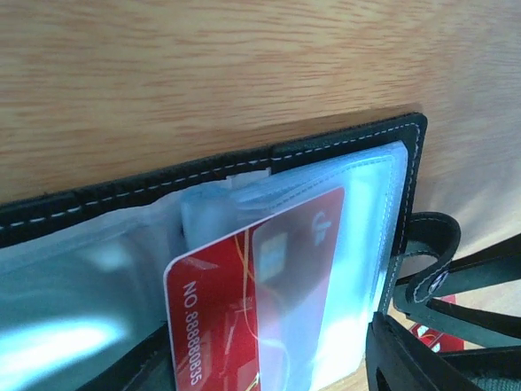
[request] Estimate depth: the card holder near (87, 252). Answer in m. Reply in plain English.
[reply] Depth: 0.071 meters.
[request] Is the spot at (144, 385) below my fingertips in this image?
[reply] Yes.
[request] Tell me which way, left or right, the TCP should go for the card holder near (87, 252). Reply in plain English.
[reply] The card holder near (87, 252)? left.
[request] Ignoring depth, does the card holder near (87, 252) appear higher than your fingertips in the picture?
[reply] Yes.
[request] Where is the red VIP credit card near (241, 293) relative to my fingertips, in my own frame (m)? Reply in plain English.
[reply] Looks like 0.010 meters left, 0.019 meters up and 0.006 meters back.
